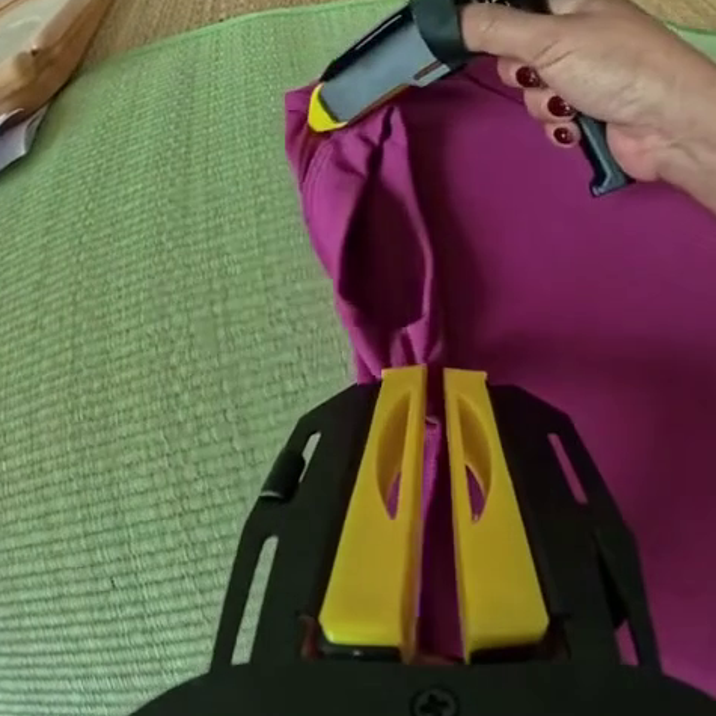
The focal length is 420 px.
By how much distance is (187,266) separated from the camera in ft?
0.744

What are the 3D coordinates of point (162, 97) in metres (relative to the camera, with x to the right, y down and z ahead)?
(-0.157, -0.198, 0.282)

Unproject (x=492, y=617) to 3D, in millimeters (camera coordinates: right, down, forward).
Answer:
(20, 42, 59)

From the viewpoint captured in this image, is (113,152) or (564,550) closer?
(564,550)

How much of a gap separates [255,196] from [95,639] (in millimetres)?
250

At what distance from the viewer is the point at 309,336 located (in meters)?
0.208

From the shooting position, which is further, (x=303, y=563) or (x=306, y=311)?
(x=306, y=311)

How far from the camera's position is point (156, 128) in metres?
0.269

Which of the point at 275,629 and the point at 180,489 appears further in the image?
the point at 180,489

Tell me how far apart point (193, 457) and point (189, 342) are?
5.7cm

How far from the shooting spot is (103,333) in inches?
8.52

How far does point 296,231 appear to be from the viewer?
9.04 inches

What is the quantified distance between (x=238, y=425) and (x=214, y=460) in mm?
20

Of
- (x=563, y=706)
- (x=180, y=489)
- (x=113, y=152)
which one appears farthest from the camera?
(x=113, y=152)

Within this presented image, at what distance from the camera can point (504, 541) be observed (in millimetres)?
70

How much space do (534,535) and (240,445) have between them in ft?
0.494

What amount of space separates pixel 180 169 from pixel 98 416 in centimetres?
15.8

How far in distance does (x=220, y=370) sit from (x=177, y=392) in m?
0.025

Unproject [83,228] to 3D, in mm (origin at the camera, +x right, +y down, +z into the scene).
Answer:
(-179, -84, 243)

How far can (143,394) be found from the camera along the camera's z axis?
20.3 centimetres

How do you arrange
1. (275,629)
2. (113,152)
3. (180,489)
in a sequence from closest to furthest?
(275,629), (180,489), (113,152)

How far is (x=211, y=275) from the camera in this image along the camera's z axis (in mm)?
223

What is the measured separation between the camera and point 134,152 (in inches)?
10.34
